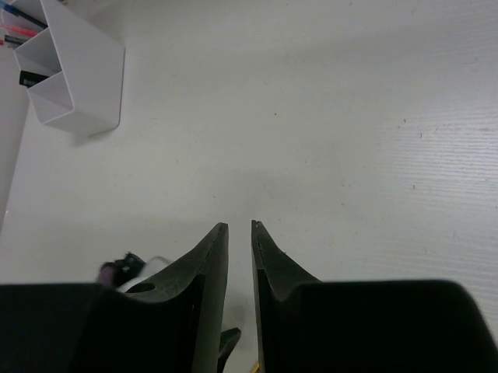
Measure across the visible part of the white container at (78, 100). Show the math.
Physical size: about 12.8 cm
Edge pixels: (37, 73), (120, 45)
Apparent size = sqrt((120 - 37)^2 + (73 - 45)^2) = 88 px
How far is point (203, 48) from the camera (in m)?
0.405
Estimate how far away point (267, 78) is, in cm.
34.5
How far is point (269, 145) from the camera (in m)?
0.330
